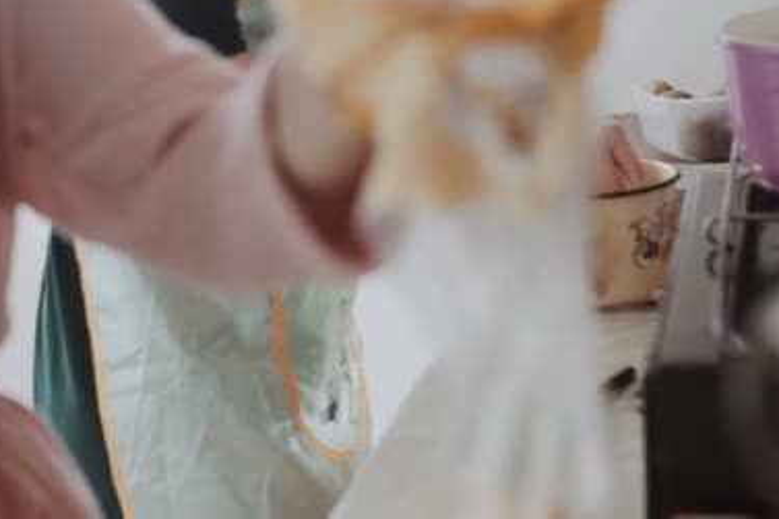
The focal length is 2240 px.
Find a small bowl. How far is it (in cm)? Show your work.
Location: (635, 238)
Opposite edges: (610, 309), (660, 162)
Size in the image = sqrt((660 - 610)^2 + (309 - 162)^2) = 155 px
Real size: about 12.6 cm
Distance from the camera = focal length * real size / size in the image = 2240 * 12.6 / 155 = 182.1 cm
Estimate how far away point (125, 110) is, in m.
1.255
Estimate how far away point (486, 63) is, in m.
1.073
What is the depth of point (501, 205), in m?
1.076
